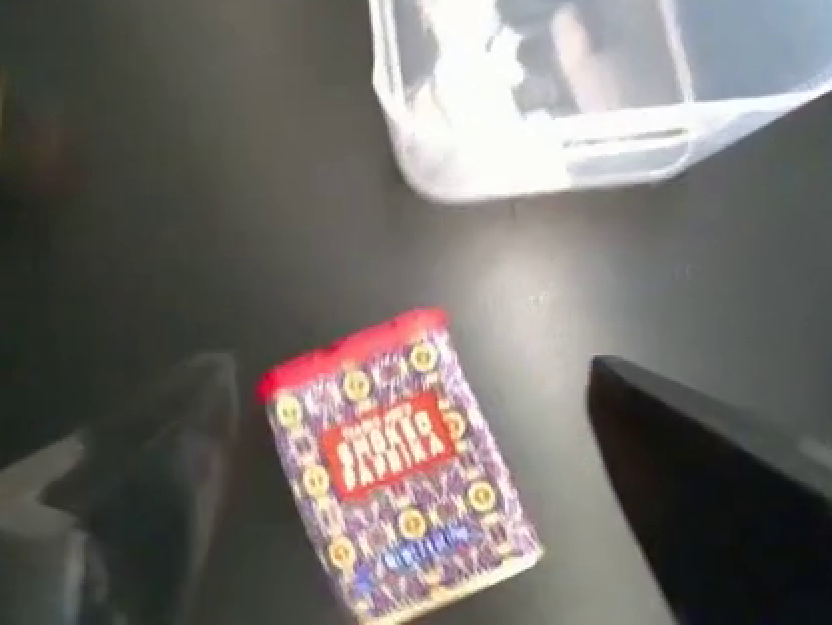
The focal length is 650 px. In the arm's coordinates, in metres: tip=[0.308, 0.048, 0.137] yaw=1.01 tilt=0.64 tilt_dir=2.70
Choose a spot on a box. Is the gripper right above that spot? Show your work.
Box: at (398, 466)
Where the gripper would land: (411, 411)
Error right in the picture ≈ -0.004 m
Error up in the picture ≈ -0.017 m
Picture right, in the arm's axes = (cos(yaw), sin(yaw)) = (cos(1.01), sin(1.01)) = (0.532, 0.847)
Picture up, in the arm's axes = (-sin(yaw), cos(yaw)) = (-0.847, 0.532)
Move = error right × picture right + error up × picture up = -0.004 × (0.532, 0.847) + (-0.017) × (-0.847, 0.532) = (0.012, -0.012) m
Target = tip + move = (0.308, 0.048) + (0.012, -0.012) = (0.320, 0.036) m
Distance to move = √(0.012² + (-0.012)²) = 0.017 m
Lined up (within 0.02 m)? 0.017 < 0.02, so yes
